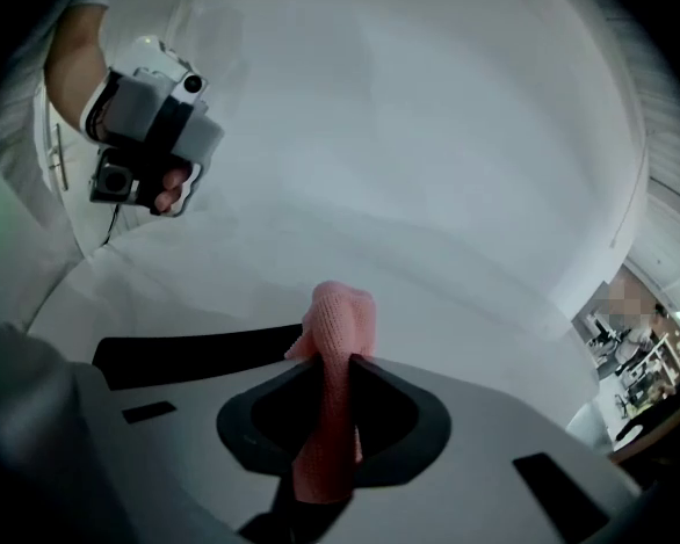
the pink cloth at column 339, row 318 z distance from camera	4.0 in.
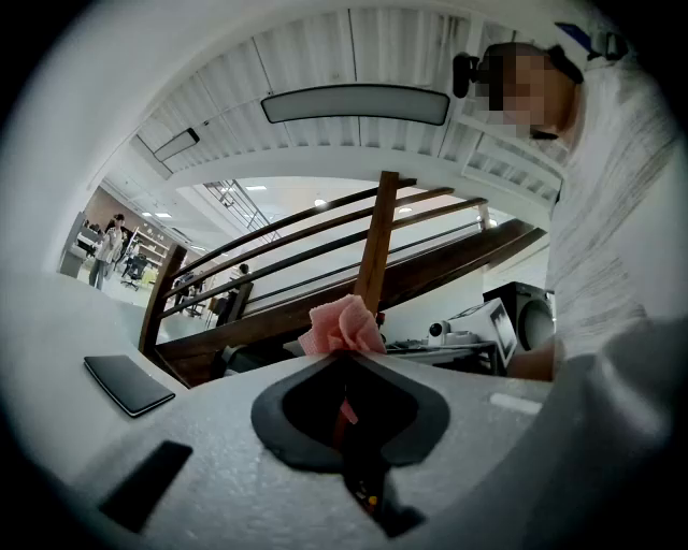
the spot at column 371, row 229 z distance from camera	42.9 in.
